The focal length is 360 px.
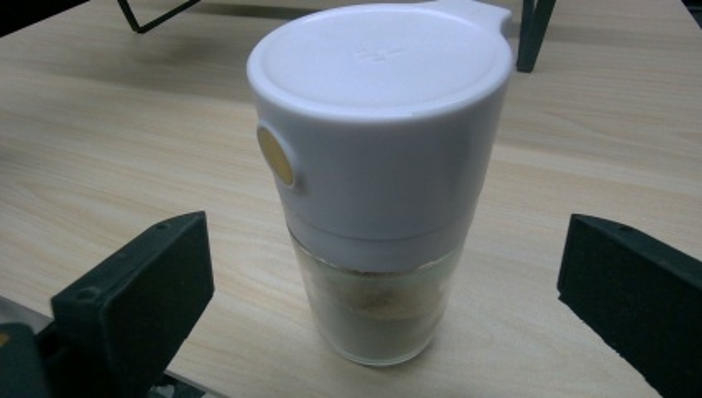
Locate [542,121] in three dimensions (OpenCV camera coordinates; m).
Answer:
(0.162, -0.065, 0.304)

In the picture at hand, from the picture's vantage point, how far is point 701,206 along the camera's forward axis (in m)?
0.230

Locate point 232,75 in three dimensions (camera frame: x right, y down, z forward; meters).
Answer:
(-0.128, -0.133, 0.389)

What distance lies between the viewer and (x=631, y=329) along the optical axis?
0.250 feet

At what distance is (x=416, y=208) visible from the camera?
8.8 centimetres

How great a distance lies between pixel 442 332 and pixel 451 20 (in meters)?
0.146

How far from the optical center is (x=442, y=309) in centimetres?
15.1

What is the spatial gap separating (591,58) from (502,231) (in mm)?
273

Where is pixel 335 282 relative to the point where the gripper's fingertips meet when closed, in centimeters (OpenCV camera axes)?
(-1.4, 2.1, 0.6)

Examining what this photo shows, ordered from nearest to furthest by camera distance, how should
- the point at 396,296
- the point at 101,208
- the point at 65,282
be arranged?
the point at 396,296, the point at 65,282, the point at 101,208

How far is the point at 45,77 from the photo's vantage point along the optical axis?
414 millimetres

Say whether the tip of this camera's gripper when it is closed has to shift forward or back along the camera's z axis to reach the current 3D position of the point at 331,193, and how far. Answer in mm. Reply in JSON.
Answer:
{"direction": "back", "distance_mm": 26}

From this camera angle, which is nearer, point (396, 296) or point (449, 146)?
point (449, 146)

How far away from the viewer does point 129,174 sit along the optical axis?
283 mm

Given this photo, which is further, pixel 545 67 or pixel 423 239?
pixel 545 67

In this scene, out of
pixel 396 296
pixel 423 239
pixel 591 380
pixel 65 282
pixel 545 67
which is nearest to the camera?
pixel 423 239

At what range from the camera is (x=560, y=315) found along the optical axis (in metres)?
0.186

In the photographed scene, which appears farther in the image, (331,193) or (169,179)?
(169,179)

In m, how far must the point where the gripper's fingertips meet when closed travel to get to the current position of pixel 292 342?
0.105

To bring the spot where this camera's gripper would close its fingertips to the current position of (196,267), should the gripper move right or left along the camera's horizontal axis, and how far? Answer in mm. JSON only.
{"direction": "left", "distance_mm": 44}

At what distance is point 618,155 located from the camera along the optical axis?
0.269 meters

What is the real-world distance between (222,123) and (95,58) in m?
0.253

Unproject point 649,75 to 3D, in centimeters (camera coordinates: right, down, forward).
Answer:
(28.9, -11.9, 34.5)

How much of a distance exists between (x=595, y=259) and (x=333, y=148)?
0.066m

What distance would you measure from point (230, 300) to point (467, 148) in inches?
6.60

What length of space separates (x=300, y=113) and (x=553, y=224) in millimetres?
210

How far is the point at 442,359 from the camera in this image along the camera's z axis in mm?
174
